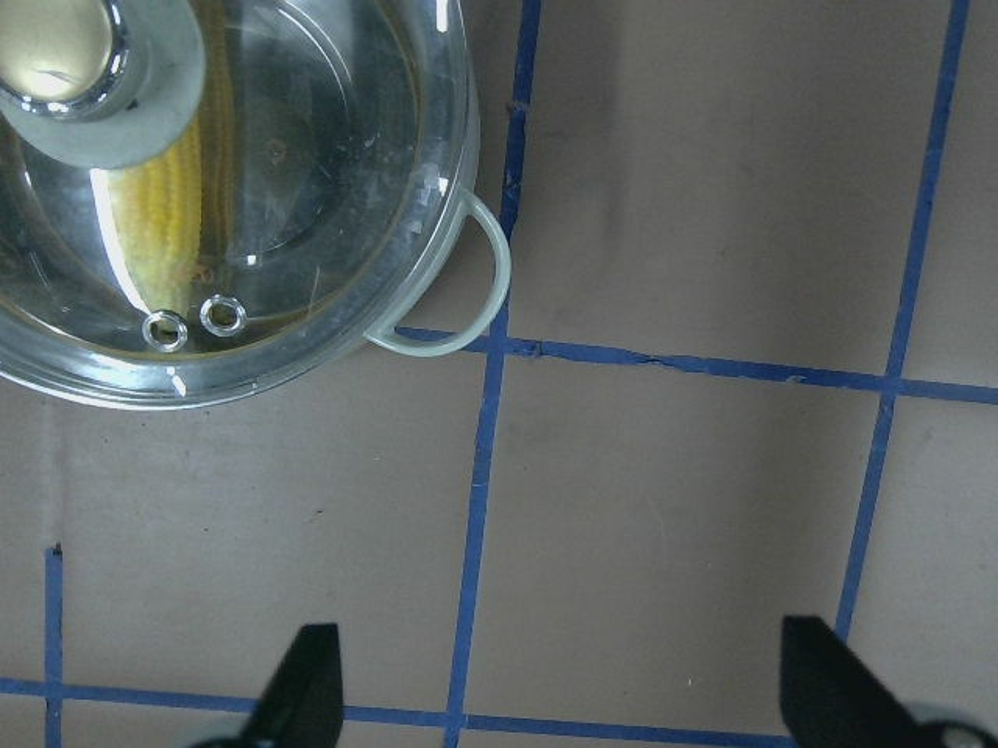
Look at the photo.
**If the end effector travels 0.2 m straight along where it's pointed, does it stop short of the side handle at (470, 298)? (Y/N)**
Y

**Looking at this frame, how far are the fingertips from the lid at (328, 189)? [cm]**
26.8 cm

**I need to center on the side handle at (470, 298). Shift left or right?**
Left

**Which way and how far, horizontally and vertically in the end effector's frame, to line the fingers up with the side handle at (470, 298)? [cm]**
3.1 cm left, then 7.2 cm up

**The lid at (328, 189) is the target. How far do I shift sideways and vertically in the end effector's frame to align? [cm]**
9.9 cm left, then 12.6 cm up

